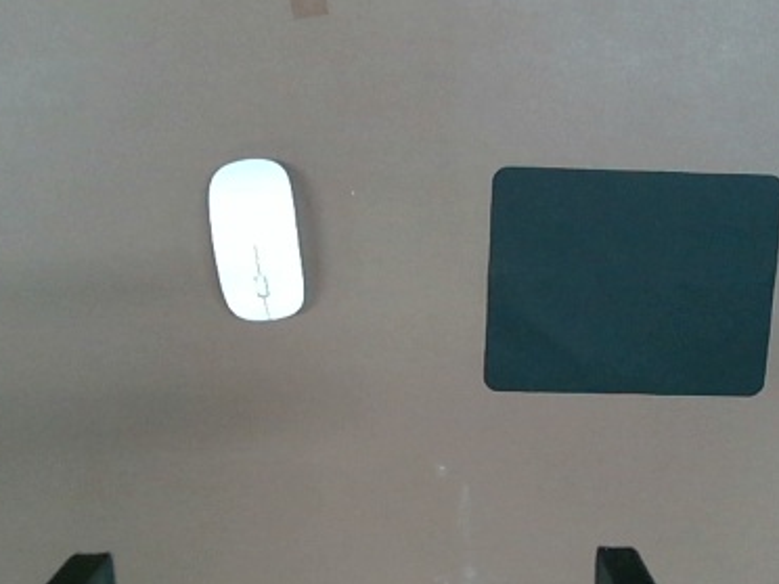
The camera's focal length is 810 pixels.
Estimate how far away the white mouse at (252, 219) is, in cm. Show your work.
Physical span ≈ 11.2 cm
Opposite edges: (245, 159), (265, 319)
Apparent span = √((265 − 245)² + (319 − 159)²) = 161 px
Distance = focal length × physical span ÷ apparent span = 810 × 11.2 ÷ 161 = 56.3 cm
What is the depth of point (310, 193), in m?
0.568
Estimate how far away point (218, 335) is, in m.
0.584
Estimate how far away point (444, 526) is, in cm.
61.1
